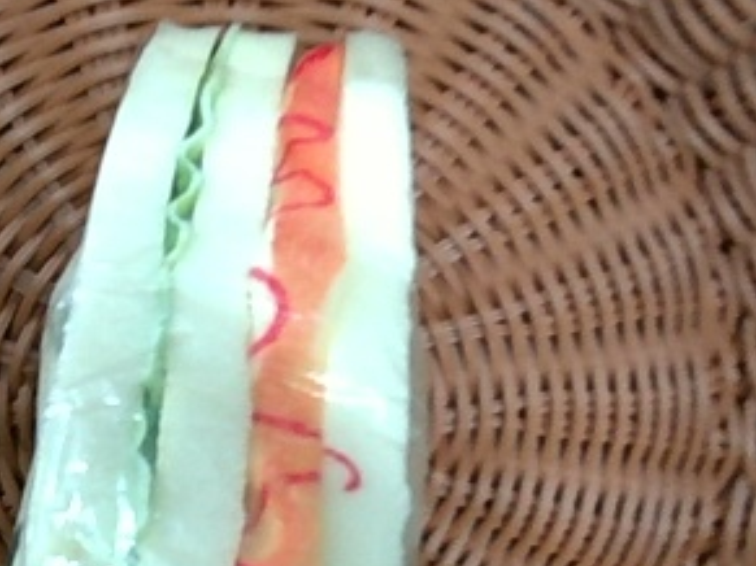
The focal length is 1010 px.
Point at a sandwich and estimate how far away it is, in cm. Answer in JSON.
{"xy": [211, 538], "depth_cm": 12.9}
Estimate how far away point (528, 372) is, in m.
0.214
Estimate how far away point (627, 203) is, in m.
0.210
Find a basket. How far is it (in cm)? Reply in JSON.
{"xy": [679, 198], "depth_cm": 21.4}
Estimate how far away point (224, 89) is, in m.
0.173
